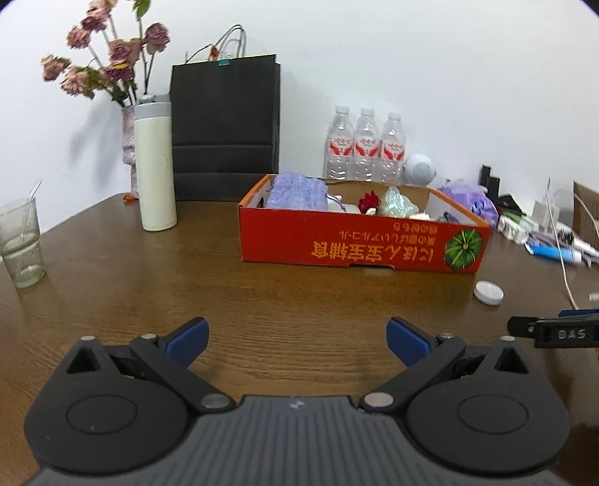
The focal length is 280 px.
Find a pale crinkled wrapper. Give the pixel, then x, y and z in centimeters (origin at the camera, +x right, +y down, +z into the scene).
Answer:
(397, 204), at (16.5, -7.7, 44.3)

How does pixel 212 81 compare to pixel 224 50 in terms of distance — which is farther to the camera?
pixel 224 50

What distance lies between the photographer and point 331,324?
241 mm

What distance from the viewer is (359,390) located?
0.17 m

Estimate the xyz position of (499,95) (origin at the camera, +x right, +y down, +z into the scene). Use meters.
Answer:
(0.570, -0.439, 0.549)

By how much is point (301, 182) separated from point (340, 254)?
139mm

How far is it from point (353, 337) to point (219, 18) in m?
0.77

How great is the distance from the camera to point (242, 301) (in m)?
0.27

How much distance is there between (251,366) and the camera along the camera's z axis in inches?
7.60

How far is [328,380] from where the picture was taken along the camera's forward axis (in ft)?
0.60

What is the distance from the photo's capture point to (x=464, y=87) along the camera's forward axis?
1.823 feet

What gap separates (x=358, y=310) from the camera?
0.855 ft

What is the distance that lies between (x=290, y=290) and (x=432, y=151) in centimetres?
58.3

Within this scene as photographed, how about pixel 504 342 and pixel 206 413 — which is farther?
pixel 504 342

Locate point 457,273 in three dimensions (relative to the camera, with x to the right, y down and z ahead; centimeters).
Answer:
(21.3, 3.1, 33.2)

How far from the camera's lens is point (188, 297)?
0.27 m

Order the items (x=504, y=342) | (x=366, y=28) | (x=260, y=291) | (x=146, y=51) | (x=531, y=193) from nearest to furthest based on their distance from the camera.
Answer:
(x=504, y=342), (x=260, y=291), (x=146, y=51), (x=366, y=28), (x=531, y=193)

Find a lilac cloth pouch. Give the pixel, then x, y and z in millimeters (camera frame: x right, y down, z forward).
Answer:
(298, 194), at (-1, -78, 392)

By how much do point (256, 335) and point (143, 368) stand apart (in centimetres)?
15.4
